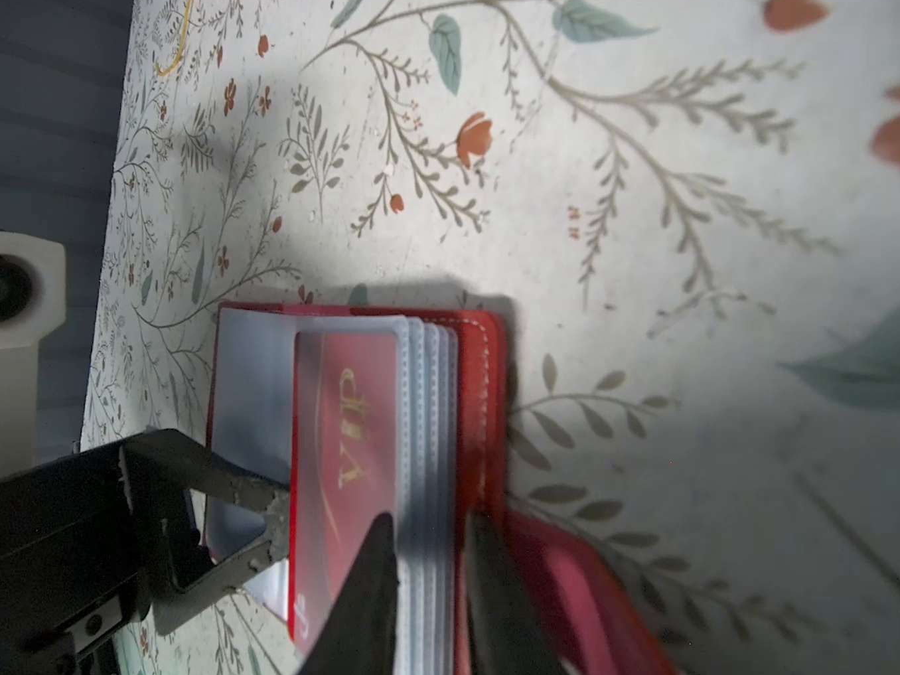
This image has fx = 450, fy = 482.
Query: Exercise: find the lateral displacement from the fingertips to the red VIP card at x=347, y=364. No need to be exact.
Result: Left 22 mm
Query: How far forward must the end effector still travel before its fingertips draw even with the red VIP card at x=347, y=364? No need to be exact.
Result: 24 mm
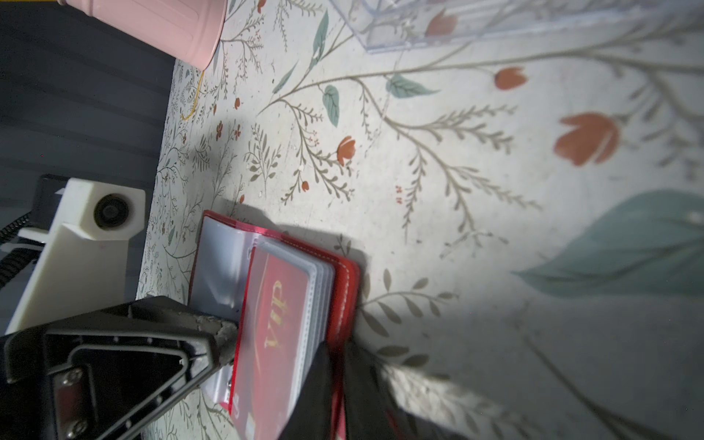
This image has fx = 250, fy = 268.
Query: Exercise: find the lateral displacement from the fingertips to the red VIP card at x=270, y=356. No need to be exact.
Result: Left 30 mm
